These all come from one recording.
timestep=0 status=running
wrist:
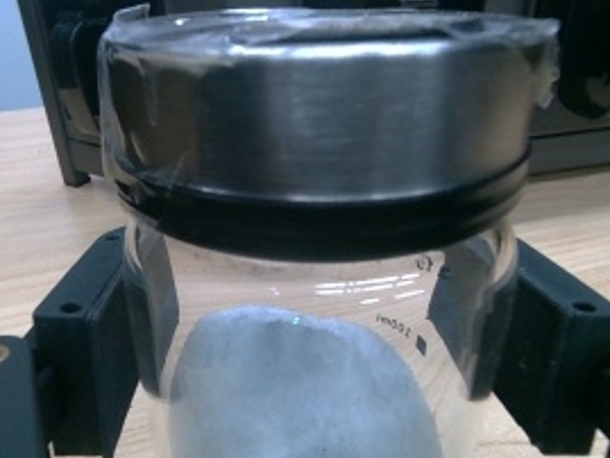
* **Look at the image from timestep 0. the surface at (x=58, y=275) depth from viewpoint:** 21.2 cm
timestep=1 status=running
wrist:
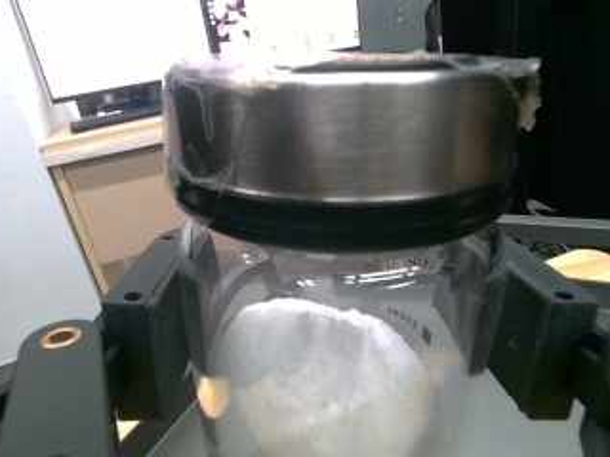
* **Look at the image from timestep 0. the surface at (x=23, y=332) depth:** 17.7 cm
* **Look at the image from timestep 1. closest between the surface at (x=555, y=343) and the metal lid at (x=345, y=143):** the metal lid at (x=345, y=143)
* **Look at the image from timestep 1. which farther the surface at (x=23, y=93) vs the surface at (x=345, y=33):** the surface at (x=345, y=33)
